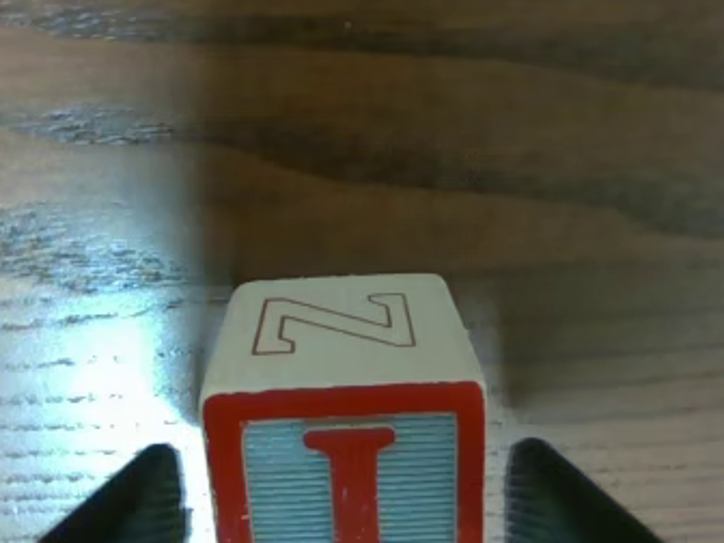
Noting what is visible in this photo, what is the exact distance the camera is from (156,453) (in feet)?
0.287

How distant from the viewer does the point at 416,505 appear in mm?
78

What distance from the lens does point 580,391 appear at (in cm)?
10.8

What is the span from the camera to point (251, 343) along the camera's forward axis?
0.082m

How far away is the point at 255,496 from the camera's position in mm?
76

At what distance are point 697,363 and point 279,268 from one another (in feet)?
0.211

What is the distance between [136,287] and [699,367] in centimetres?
8.4

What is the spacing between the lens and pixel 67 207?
0.311 ft

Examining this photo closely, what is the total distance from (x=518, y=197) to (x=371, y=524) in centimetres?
4.7

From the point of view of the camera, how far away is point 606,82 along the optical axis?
9.2 centimetres

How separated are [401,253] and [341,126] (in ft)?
0.065

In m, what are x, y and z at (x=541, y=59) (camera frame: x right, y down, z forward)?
(0.023, -0.028, 0.091)

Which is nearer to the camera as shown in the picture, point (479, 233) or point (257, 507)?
point (257, 507)

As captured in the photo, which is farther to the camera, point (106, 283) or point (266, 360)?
point (106, 283)

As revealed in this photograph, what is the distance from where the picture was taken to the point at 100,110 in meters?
0.090

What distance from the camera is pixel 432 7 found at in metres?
0.088

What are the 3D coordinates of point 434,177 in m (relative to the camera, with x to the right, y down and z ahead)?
(0.010, -0.013, 0.096)

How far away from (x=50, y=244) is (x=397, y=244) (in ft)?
0.160

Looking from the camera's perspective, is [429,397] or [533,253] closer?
[429,397]

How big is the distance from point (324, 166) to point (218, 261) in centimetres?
2.0

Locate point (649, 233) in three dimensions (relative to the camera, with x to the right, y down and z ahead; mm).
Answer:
(40, -5, 100)
